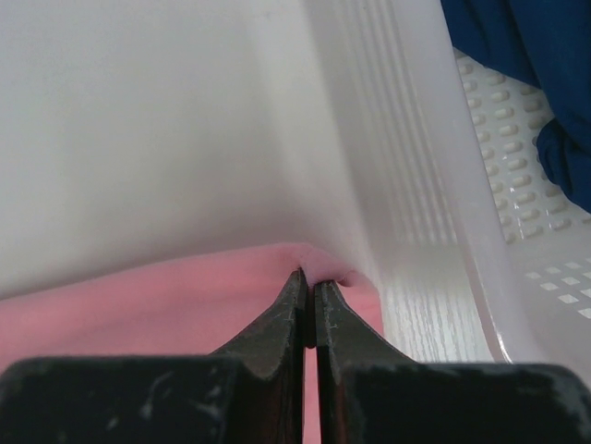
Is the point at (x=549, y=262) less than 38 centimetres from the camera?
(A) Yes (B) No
A

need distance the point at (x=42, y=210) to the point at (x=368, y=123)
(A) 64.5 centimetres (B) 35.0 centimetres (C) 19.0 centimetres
C

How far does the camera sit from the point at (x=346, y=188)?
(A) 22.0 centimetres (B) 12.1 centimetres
A

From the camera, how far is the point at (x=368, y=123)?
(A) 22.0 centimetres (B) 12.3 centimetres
A

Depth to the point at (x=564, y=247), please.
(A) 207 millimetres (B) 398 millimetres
A

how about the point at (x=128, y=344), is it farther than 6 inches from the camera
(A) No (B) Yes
B

